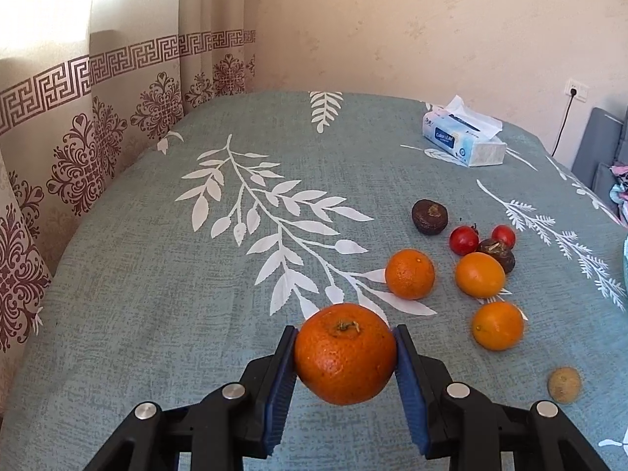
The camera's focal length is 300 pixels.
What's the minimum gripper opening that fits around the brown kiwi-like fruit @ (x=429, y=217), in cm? 3.8 cm
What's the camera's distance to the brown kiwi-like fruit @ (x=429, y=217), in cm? 28.6 cm
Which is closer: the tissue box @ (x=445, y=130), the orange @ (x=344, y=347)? the orange
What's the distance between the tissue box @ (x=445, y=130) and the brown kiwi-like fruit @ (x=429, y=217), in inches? 9.1 in
